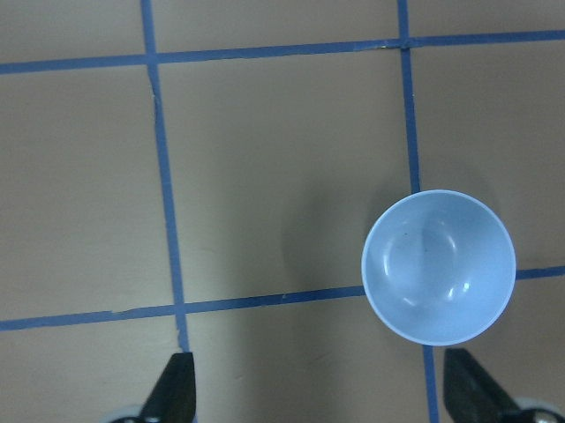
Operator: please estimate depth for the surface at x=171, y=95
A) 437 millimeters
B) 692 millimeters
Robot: A)
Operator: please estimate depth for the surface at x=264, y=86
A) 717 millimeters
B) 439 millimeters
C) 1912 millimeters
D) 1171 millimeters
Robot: B)
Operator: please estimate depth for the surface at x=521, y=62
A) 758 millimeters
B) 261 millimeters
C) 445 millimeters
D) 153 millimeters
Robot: C)
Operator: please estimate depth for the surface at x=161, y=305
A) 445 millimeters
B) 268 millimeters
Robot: A)
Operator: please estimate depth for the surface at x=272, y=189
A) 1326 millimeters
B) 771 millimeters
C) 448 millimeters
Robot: C)
